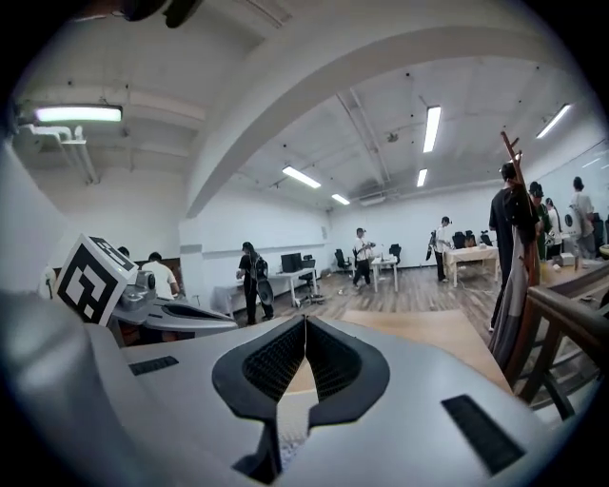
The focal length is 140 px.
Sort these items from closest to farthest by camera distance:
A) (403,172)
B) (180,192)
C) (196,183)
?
1. (196,183)
2. (180,192)
3. (403,172)

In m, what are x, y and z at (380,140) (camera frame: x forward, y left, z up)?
(2.735, -1.751, 2.494)

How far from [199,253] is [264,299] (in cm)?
148.1

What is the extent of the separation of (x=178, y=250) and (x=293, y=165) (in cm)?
306.1

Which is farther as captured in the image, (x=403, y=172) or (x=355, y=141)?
(x=403, y=172)

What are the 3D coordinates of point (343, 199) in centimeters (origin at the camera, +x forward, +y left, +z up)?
(459.9, -126.3, 154.2)

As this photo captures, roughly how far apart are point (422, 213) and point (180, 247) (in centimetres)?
699.3

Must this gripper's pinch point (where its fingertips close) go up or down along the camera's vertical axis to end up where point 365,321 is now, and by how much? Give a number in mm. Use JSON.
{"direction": "down", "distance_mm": 440}

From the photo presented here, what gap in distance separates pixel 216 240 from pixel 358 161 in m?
3.959

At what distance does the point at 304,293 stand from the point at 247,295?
1855 millimetres

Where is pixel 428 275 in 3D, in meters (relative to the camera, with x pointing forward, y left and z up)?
(3.495, -3.674, -0.907)

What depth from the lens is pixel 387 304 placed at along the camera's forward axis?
7.958 ft

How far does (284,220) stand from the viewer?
4.317 meters

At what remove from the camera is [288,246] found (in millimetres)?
4366

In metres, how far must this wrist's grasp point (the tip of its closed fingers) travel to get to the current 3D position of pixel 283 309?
3.275

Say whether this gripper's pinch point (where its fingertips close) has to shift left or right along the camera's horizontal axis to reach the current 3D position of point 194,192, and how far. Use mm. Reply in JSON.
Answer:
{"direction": "left", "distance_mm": 1499}

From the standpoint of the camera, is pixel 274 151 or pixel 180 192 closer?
pixel 180 192

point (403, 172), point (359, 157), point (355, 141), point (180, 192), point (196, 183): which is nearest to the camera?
point (196, 183)

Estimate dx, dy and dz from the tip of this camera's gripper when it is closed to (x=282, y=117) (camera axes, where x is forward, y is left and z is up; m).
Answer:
(0.637, 0.150, 0.884)

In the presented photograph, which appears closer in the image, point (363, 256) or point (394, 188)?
point (363, 256)

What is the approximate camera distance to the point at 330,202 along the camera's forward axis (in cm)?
581.1

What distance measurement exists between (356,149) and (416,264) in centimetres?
453.4

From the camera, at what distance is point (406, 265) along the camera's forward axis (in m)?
4.813

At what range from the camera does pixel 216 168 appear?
1127 mm

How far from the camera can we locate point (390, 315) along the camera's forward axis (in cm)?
83.0

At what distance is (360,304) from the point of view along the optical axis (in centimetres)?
272.4

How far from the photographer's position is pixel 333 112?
1.845m
